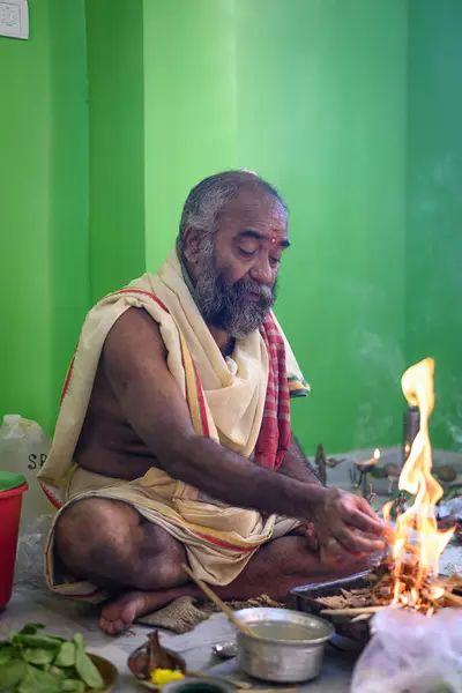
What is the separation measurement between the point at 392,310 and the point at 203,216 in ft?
9.76

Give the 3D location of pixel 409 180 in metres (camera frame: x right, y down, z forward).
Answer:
(1.27, -1.18, 6.29)

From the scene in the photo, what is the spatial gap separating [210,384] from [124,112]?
1794 mm

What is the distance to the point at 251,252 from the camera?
353 cm

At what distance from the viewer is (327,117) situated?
18.7 ft

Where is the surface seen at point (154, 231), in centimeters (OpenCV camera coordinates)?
(-39, -59, 452)

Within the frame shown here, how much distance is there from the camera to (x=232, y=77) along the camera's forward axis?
4.72 m

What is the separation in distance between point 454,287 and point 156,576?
3699 millimetres

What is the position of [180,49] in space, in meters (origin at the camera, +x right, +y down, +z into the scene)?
(-0.26, -1.52, 4.50)

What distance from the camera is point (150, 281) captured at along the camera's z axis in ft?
11.7

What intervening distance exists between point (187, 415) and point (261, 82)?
113 inches

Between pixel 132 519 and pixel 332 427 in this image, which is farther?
pixel 332 427

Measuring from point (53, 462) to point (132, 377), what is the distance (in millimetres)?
624

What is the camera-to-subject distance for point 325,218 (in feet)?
19.0

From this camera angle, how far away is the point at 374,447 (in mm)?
6191

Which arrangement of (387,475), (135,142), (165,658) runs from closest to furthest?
(165,658), (135,142), (387,475)

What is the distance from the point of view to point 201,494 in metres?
3.33

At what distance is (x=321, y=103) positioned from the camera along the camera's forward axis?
18.6 ft

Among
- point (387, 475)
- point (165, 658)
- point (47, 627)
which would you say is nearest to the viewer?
point (165, 658)

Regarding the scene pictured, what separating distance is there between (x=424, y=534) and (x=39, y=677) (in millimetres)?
1175

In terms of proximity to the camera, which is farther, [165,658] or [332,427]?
[332,427]

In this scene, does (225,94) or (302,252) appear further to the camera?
(302,252)

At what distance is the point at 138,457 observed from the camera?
340cm
